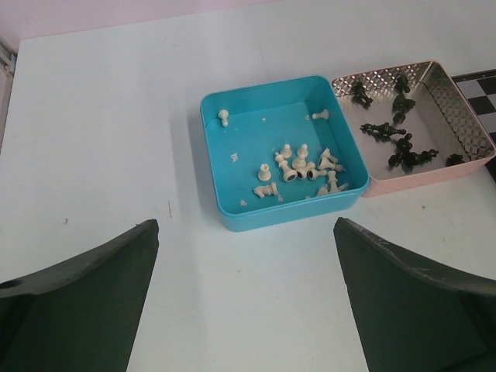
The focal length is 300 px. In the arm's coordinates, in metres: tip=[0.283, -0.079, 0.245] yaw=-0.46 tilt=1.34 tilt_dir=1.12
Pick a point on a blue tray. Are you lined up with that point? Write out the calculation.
Blue tray: at (269, 114)
Where the gripper would land if it went straight down: (255, 290)
Error right in the picture: about 0.024 m
Error up in the picture: about 0.258 m
Picture right, in the arm's axes = (cos(yaw), sin(yaw)) = (cos(-0.46), sin(-0.46)) = (0.896, -0.444)
Picture up, in the arm's axes = (-sin(yaw), cos(yaw)) = (0.444, 0.896)
Move = error right * picture right + error up * picture up = 0.024 * (0.896, -0.444) + 0.258 * (0.444, 0.896) = (0.136, 0.221) m
Goal = tip + move = (0.283, -0.079) + (0.136, 0.221) = (0.419, 0.142) m
Length of the move = sqrt(0.136^2 + 0.221^2) = 0.259 m
Lined up (within 0.02 m)? 0.259 >= 0.02, so no
